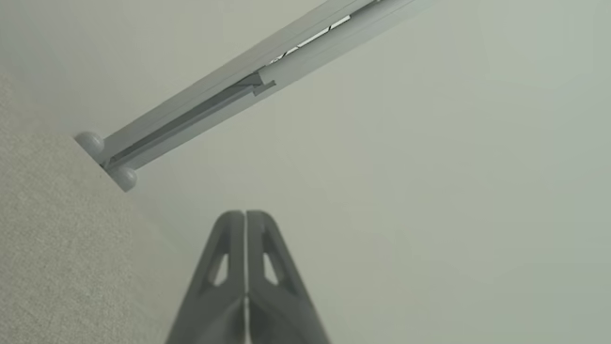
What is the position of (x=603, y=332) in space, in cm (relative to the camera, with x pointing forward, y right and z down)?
(106.3, 65.0, 35.4)

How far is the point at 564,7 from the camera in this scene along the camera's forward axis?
2.246 feet

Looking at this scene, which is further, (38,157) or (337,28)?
(337,28)

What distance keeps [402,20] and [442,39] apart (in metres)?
0.07

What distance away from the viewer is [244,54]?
0.64 metres

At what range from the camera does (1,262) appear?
0.720 ft

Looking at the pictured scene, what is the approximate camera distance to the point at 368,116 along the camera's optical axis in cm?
72.0

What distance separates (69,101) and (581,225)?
35.43 inches

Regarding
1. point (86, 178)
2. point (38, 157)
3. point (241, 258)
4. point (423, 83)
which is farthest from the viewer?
point (423, 83)

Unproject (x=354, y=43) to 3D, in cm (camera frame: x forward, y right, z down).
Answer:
(66.1, 6.6, -17.8)

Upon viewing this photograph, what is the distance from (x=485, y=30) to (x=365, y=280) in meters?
0.47

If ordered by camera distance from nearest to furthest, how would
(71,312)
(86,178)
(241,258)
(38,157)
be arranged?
(241,258), (71,312), (38,157), (86,178)

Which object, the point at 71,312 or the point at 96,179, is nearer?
the point at 71,312

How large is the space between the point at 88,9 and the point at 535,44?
0.62 metres

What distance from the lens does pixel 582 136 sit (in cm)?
79.7

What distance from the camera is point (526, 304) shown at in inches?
38.75

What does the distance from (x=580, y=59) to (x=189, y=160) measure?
0.60m

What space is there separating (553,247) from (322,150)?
504 millimetres

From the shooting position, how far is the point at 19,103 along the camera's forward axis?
0.991 ft

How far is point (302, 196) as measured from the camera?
775 millimetres

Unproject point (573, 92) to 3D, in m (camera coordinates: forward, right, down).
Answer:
(0.755, 0.407, -0.121)

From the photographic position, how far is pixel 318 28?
64.0 centimetres

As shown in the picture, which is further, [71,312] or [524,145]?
[524,145]
